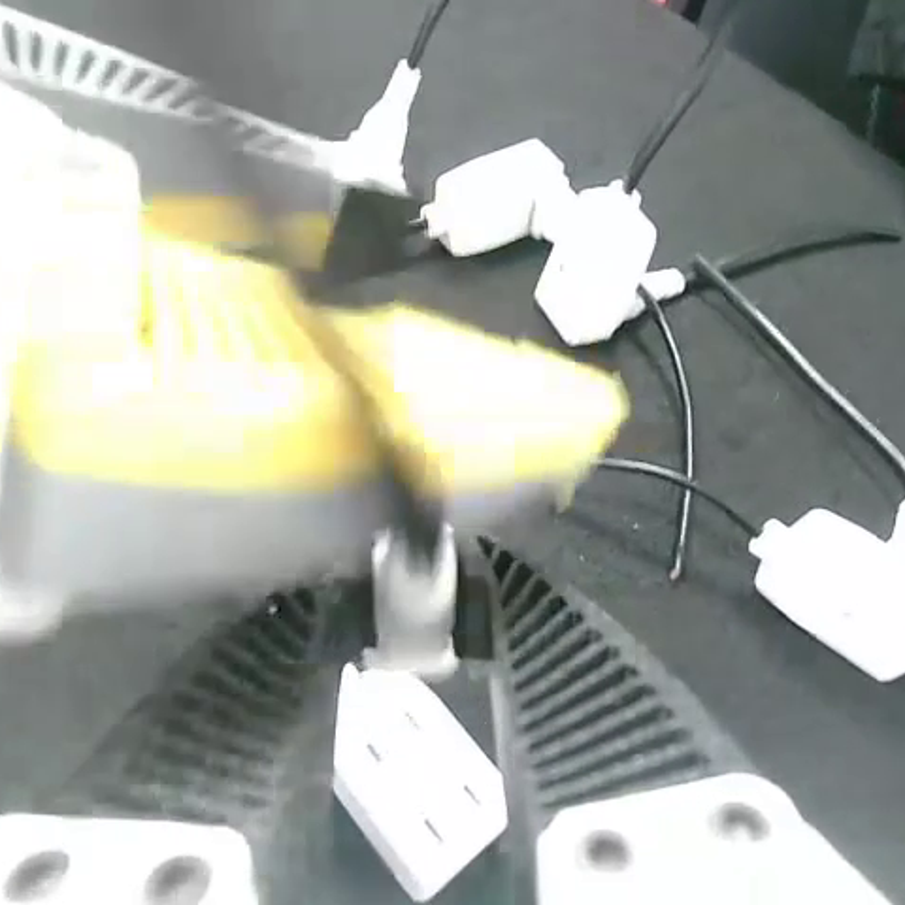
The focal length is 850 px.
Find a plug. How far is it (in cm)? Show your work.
Position in the image: (853, 587)
Edge pixels: (831, 511), (887, 681)
Span in pixels = √((887 − 831)² + (681 − 511)²) = 179 px
Actual span ≈ 5.1 cm
Distance from the camera = focal length × actual span ÷ span in pixels = 850 × 5.1 ÷ 179 = 24.2 cm
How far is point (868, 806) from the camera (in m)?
0.230
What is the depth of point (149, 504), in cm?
6.7
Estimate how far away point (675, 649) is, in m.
0.249
